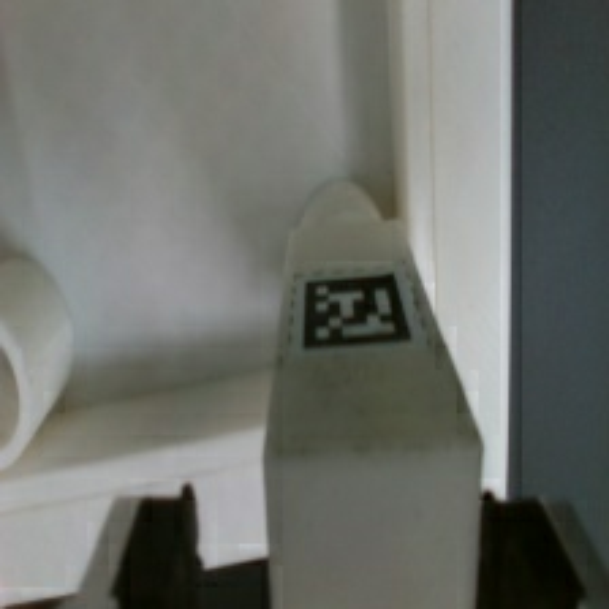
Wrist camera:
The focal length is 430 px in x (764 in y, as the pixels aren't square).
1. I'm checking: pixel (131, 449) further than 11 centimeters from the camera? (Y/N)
Y.
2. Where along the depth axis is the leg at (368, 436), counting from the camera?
6.4 centimeters.
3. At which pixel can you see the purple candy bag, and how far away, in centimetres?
I don't see a purple candy bag.
